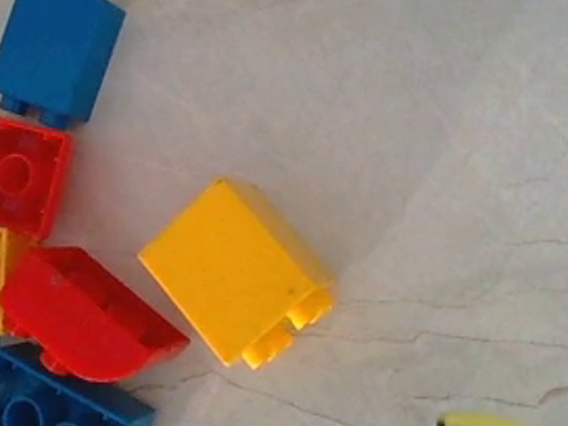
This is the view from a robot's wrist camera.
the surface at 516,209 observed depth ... 229mm
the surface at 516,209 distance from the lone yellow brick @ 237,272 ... 78mm
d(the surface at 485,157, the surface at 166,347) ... 103mm
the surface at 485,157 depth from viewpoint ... 231mm
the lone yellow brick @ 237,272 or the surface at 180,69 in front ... the lone yellow brick @ 237,272
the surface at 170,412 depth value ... 250mm
